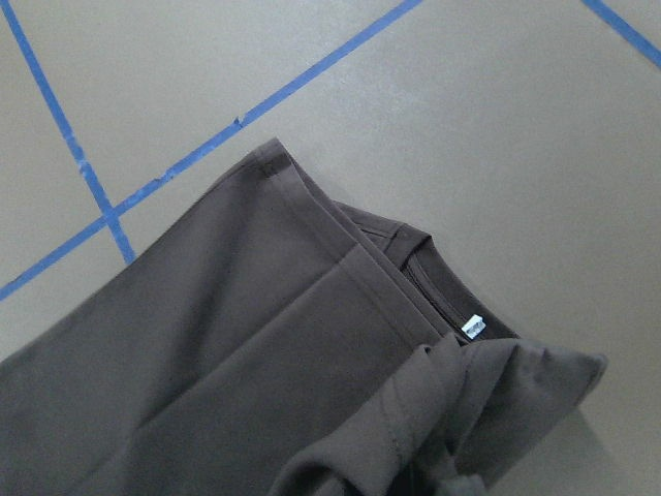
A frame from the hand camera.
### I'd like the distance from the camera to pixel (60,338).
about 14.3 in

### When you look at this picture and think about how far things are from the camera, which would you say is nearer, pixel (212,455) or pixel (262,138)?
pixel (212,455)

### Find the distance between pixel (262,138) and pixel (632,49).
about 10.7 in

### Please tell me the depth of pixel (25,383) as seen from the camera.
about 14.1 in

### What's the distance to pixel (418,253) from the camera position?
about 12.6 in

